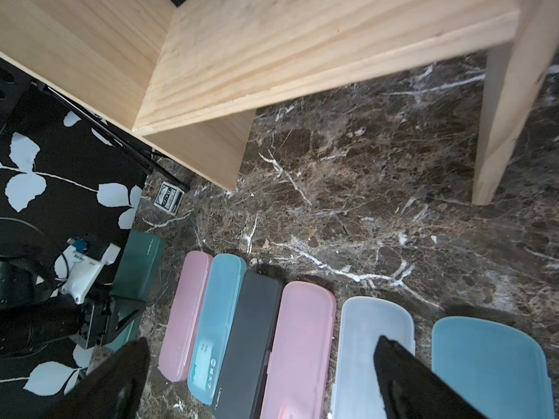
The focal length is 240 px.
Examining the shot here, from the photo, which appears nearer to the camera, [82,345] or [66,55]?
[66,55]

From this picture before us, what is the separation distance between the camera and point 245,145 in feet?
1.666

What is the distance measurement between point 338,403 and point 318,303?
101 millimetres

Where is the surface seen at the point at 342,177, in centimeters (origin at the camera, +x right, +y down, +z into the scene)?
(9.4, -4.4, 36.8)

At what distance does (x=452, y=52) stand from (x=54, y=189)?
2.595 feet

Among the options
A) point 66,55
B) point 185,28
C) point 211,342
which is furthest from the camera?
point 211,342

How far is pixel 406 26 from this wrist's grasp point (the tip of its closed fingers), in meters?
0.166

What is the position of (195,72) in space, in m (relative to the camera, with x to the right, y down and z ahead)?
(-0.094, -0.142, 0.257)

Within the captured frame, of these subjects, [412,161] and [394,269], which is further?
[412,161]

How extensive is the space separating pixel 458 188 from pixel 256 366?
1.068ft

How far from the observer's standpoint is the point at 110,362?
71mm

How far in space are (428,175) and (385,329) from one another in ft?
0.591

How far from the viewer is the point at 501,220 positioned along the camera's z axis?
261 mm

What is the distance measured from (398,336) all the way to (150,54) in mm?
465

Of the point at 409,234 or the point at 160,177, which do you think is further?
the point at 160,177

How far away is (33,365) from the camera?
51.1 centimetres

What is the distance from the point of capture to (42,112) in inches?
21.18

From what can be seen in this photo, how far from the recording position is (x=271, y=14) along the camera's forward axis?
0.209 metres

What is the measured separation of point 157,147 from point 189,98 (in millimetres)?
135

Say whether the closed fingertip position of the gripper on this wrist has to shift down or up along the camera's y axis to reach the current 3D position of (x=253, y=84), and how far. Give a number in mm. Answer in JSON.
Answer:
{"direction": "up", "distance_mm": 148}

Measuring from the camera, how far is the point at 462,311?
0.827 ft

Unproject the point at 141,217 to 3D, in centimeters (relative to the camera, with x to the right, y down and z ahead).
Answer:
(-41.2, 2.1, 66.1)

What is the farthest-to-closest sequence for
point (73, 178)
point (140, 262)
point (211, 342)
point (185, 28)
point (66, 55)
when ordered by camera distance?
point (73, 178) → point (140, 262) → point (211, 342) → point (185, 28) → point (66, 55)

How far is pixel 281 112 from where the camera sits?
0.484 m

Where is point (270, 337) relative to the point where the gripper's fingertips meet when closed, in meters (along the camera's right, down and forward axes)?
(-0.005, 0.115, 0.232)

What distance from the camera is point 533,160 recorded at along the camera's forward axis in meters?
0.265

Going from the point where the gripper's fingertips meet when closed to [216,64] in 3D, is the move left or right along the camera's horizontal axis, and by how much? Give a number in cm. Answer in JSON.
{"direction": "left", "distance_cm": 5.6}
